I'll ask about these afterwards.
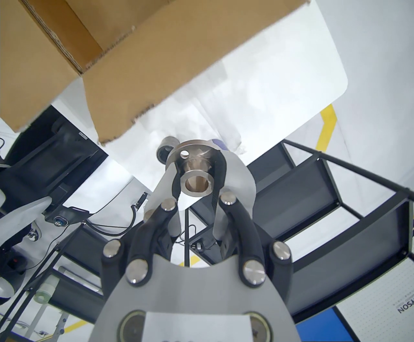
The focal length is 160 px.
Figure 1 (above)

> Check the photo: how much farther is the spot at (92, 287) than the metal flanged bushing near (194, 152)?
128.7cm
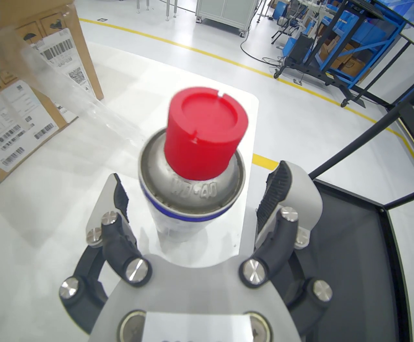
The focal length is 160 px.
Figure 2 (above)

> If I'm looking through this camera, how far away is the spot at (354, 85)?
232.0cm
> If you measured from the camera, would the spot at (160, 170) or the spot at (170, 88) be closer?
the spot at (160, 170)
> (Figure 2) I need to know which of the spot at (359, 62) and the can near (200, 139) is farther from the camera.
the spot at (359, 62)
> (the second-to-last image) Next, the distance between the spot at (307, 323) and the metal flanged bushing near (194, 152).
281.7cm
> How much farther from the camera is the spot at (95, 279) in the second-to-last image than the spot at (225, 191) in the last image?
131.4cm
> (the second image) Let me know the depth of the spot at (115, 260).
6.4cm
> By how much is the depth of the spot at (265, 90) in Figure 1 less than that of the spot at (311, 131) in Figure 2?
106.4cm
